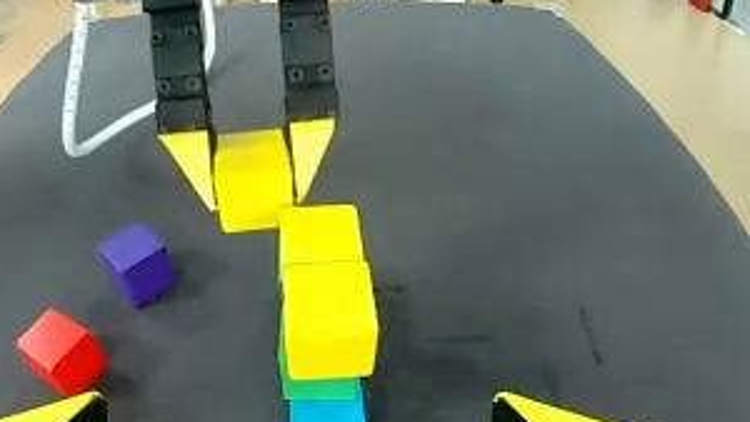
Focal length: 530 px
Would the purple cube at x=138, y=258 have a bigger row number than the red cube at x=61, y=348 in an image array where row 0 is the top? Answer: no
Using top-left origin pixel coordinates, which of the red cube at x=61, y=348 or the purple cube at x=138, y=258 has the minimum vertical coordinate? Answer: the purple cube
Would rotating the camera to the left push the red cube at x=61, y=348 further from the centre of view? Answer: no
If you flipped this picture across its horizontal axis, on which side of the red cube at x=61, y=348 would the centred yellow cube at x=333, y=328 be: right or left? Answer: right
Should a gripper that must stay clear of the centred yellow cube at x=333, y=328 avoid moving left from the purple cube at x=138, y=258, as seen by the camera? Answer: no
